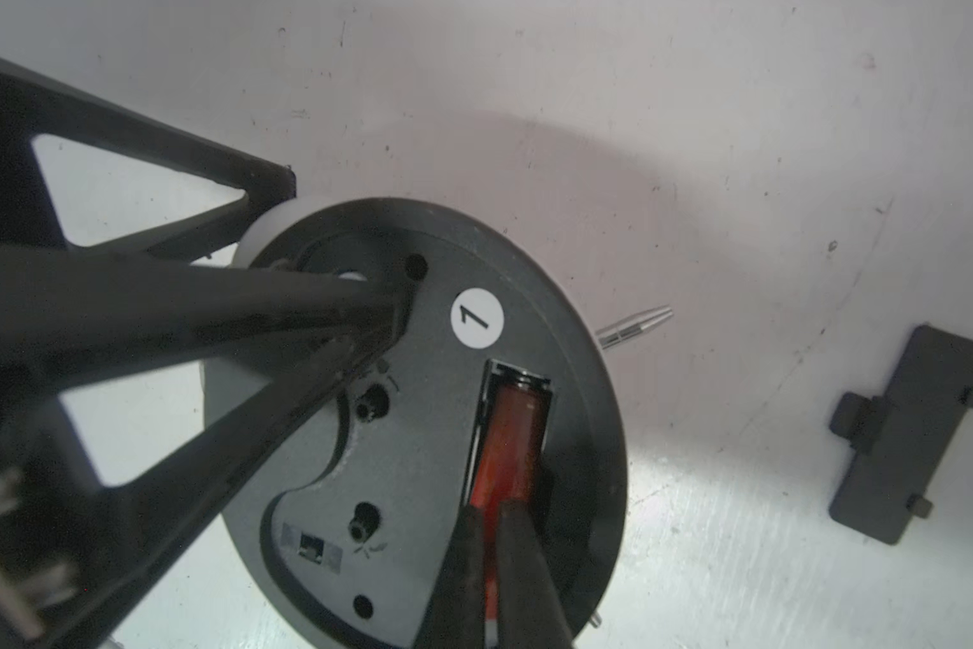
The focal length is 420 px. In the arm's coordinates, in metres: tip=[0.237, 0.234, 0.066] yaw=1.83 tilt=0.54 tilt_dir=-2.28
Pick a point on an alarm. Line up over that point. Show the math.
Alarm: pixel (418, 414)
Going straight down, the gripper lands at: (515, 438)
Gap right in the image ≈ -0.013 m
Gap up in the image ≈ 0.021 m
Image right, in the arm's axes = (cos(yaw), sin(yaw)) = (cos(1.83), sin(1.83)) = (-0.256, 0.967)
Image up, in the arm's axes = (-sin(yaw), cos(yaw)) = (-0.967, -0.256)
Move = gap right * image right + gap up * image up = -0.013 * (-0.256, 0.967) + 0.021 * (-0.967, -0.256) = (-0.017, -0.018) m
New position = tip + move = (0.237, 0.234) + (-0.017, -0.018) = (0.220, 0.216) m
Length of the move = sqrt((-0.017)^2 + (-0.018)^2) = 0.025 m
Lined up before the move (within 0.02 m)? 0.025 >= 0.02, so no
